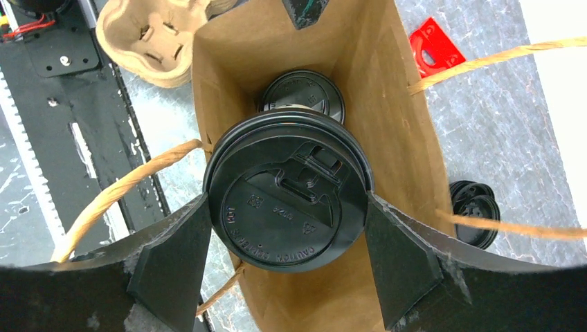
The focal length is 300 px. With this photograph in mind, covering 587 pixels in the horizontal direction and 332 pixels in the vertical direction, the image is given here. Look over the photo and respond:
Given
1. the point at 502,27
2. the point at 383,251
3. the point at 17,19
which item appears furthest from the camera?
the point at 502,27

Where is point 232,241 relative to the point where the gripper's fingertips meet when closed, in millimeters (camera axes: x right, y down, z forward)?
(-28, 21, 2)

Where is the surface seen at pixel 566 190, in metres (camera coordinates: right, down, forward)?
(0.541, 0.046, 0.584)

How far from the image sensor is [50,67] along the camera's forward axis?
361mm

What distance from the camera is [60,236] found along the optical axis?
362 millimetres

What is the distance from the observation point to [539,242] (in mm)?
564

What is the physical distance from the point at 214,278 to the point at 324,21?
0.35 m

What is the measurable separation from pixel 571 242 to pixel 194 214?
764mm

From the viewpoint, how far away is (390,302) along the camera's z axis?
104 millimetres

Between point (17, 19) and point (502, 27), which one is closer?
point (17, 19)

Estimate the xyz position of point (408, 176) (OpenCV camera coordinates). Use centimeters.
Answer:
(7.4, 0.6, 19.1)

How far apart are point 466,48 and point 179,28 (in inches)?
18.78

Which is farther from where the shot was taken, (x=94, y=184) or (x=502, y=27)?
(x=502, y=27)

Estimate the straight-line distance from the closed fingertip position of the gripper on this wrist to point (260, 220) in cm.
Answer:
1.7

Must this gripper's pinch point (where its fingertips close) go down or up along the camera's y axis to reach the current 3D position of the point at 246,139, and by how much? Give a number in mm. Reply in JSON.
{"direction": "up", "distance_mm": 29}

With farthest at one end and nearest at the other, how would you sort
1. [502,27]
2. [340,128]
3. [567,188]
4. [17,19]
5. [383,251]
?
[567,188] > [502,27] > [17,19] > [340,128] > [383,251]

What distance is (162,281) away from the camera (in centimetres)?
8.4

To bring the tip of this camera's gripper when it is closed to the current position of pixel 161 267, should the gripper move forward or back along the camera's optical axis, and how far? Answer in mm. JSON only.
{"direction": "back", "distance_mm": 65}

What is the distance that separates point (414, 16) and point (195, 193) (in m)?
0.45

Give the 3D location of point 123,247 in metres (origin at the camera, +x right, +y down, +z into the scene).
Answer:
(-0.047, 0.023, 0.083)

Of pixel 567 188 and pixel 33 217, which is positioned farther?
pixel 567 188

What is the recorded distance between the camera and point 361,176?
0.14m

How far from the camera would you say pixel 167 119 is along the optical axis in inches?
15.72

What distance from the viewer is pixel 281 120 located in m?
0.14

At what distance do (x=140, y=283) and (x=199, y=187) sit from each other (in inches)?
13.67

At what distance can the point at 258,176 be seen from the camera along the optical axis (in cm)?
13.9

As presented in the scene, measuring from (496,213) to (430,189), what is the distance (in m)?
0.40
